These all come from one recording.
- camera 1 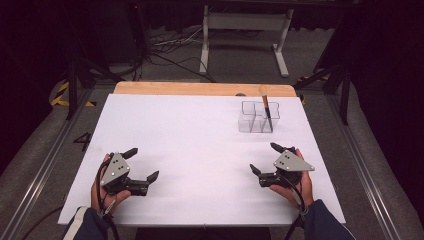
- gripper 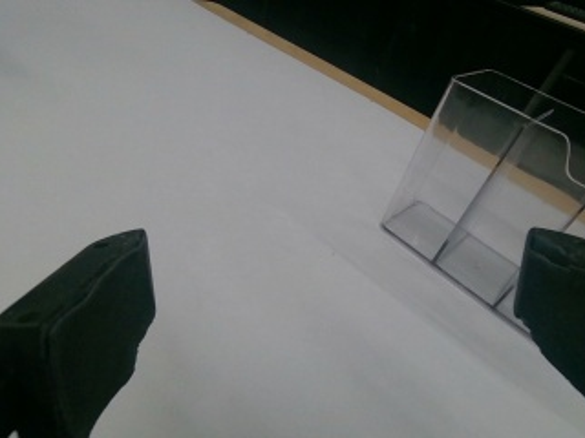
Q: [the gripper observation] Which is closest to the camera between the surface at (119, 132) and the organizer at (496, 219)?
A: organizer at (496, 219)
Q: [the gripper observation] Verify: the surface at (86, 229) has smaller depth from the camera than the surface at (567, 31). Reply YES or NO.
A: YES
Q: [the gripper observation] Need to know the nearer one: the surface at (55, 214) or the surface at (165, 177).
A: surface at (55, 214)
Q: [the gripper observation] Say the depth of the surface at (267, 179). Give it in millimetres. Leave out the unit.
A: 270
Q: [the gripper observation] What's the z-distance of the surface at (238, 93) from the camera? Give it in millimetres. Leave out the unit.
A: 361
